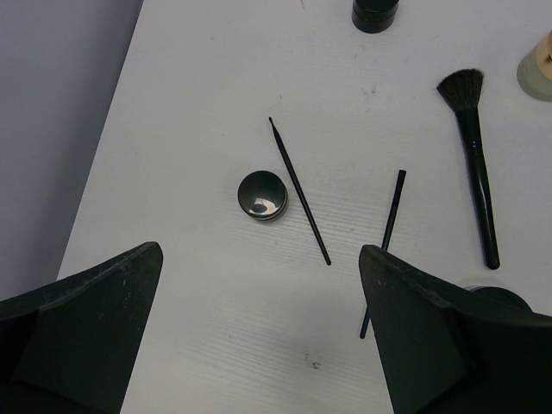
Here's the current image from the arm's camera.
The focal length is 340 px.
**Suppose the big black brush at <461, 86> slid a tiny bit left within the picture. Would its on-screen distance from the thin black stick at <277, 135> grow?
Options: no | yes**
no

**Right or left: which direction should I push the big black brush at <461, 86> to widen its gap from the photo's centre line?
Options: right | left**
right

